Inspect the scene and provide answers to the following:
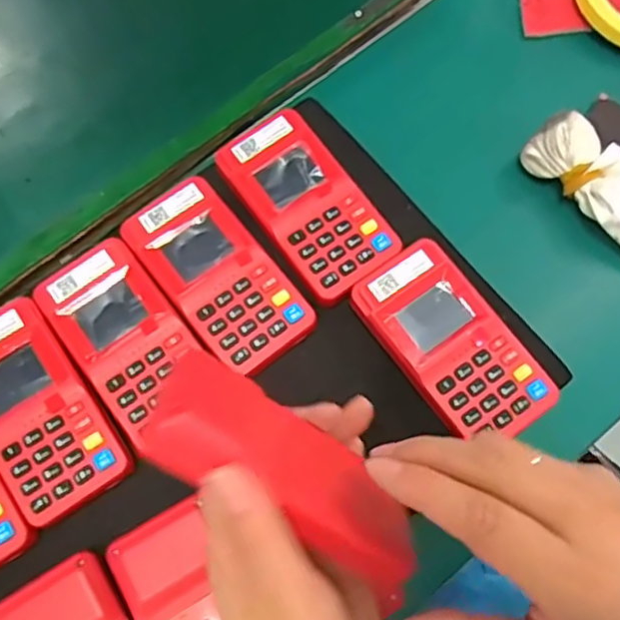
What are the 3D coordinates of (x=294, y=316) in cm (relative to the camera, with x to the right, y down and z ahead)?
(-0.9, 0.4, 37.7)

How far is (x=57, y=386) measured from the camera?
36.8 cm

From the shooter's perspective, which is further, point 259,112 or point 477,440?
point 259,112

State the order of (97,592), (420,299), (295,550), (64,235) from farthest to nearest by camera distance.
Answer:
(64,235), (420,299), (97,592), (295,550)

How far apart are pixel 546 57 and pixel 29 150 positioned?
0.359 metres

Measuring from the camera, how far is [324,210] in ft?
1.303

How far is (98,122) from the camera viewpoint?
0.445 meters

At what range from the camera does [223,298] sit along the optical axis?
38.2cm

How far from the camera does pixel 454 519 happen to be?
0.224 meters

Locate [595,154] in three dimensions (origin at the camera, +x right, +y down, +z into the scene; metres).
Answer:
(0.177, -0.096, 0.402)

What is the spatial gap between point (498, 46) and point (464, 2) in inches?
1.72

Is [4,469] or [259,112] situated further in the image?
[259,112]

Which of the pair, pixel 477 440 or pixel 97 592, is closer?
pixel 477 440

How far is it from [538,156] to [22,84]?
1.157 ft

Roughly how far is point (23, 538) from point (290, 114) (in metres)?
0.292

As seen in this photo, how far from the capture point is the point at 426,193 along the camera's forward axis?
469 mm

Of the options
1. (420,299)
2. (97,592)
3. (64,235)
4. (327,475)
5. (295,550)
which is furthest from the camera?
(64,235)

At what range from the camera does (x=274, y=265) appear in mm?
387

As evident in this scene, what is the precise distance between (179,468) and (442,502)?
0.312 ft

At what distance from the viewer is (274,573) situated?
228 millimetres

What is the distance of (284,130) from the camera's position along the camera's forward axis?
41.4 cm

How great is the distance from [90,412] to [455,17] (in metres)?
0.368

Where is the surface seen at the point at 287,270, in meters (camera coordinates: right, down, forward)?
(-0.014, -0.024, 0.393)
